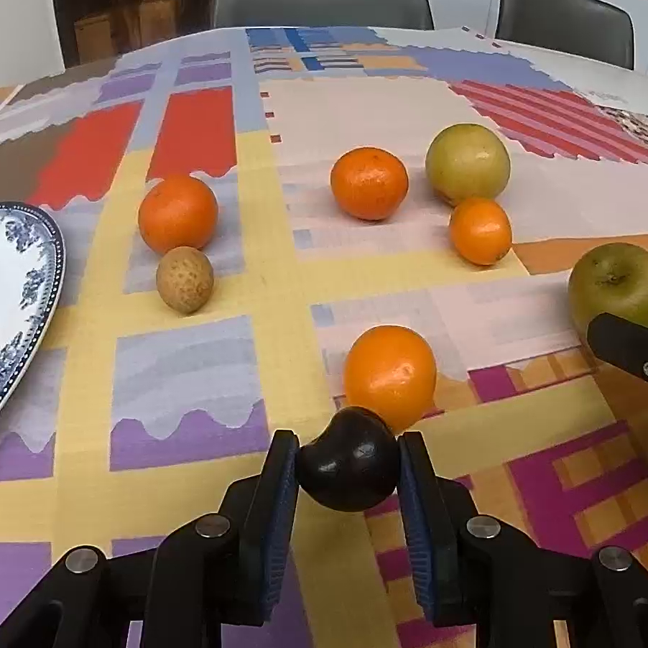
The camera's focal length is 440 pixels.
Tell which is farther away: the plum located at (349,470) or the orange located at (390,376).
the orange

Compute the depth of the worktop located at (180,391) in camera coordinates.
16.0 cm

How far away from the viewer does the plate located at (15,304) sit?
17.2 cm

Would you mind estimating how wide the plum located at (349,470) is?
2.7 cm

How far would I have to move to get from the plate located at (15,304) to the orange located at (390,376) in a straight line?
18.1 cm

